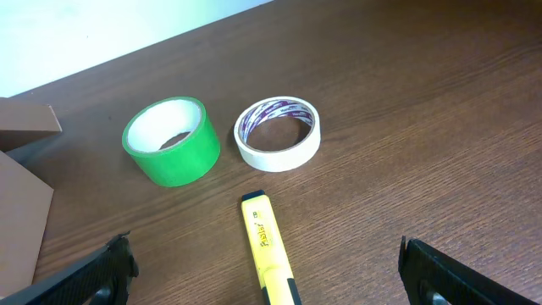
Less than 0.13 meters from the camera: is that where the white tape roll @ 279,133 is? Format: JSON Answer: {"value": false}
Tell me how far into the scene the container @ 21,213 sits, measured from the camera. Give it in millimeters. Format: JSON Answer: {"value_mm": 266}
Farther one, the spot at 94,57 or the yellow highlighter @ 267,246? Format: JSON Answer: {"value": "spot at 94,57"}
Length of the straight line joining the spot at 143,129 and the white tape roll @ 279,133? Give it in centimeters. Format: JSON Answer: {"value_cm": 15.1}
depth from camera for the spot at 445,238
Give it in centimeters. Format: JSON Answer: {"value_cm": 20.6}
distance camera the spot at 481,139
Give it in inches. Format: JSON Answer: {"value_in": 10.2}
